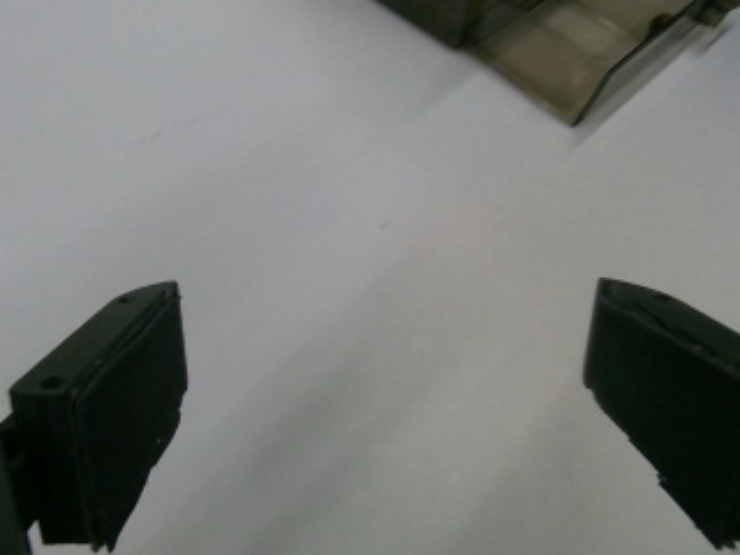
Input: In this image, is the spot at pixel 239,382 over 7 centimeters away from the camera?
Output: Yes
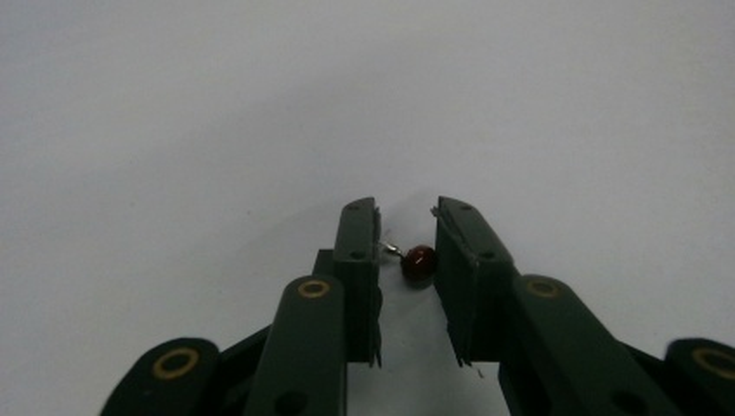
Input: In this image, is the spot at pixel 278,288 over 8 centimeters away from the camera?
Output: Yes
